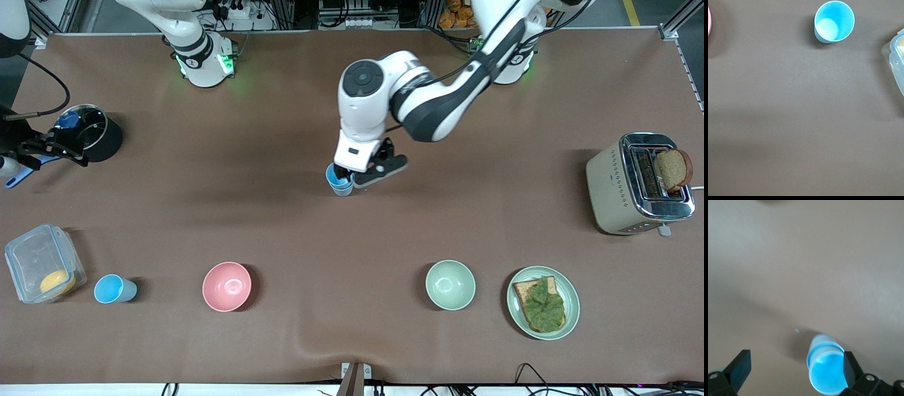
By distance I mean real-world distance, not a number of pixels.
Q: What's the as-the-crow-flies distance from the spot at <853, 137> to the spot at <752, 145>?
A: 236 millimeters
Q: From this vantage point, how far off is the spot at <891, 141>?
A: 582 millimeters
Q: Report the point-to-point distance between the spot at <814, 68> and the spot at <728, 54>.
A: 197 millimeters
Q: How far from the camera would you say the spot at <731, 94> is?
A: 542 millimeters
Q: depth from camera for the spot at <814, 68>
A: 556 millimeters
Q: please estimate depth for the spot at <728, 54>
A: 537 millimeters
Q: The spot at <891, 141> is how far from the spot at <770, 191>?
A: 308 millimeters
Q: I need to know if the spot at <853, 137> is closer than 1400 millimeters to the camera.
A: yes
